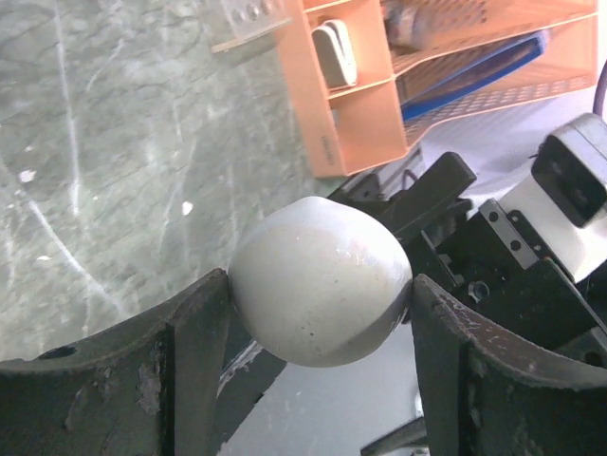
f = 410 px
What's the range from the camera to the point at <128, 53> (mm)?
approximately 285mm

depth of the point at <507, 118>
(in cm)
approximately 60.5cm

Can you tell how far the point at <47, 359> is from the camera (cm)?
approximately 7.5cm

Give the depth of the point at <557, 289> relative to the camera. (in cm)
approximately 19.1cm

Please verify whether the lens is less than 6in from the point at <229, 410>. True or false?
false

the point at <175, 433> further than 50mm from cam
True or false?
true

